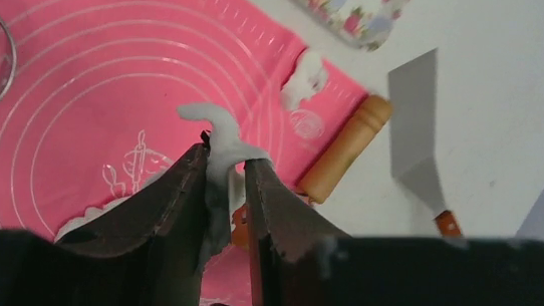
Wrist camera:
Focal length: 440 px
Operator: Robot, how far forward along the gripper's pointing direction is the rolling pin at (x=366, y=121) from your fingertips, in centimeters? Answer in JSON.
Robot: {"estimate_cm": 16.2}
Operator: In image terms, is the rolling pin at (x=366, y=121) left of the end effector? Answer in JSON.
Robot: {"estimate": false}
